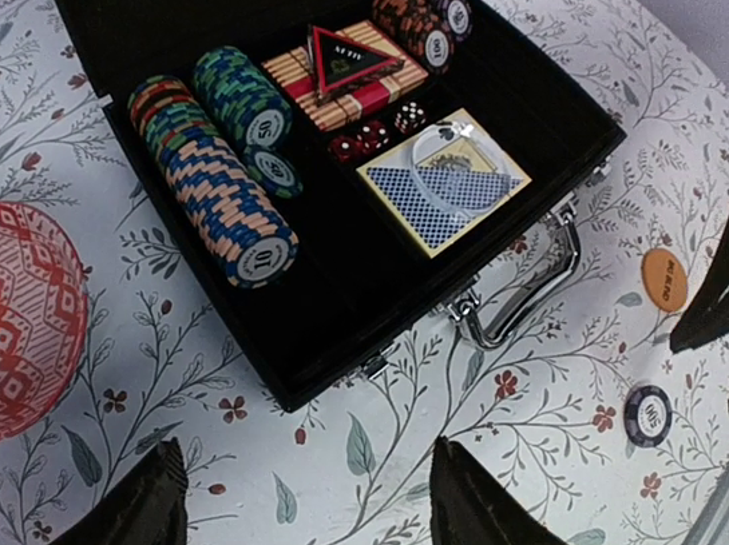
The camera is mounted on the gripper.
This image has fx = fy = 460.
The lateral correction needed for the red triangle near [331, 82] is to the right.
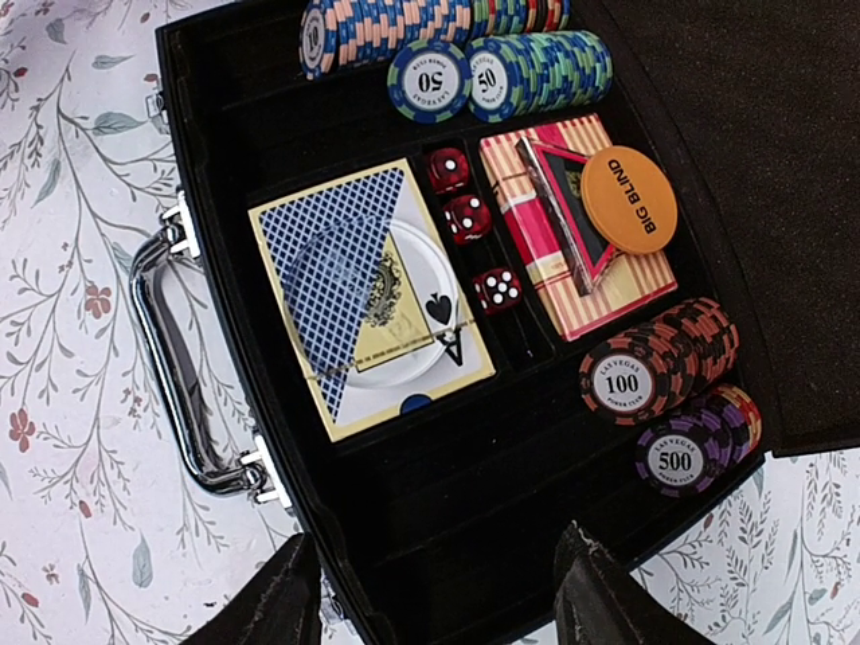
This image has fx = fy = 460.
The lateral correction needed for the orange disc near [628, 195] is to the right.
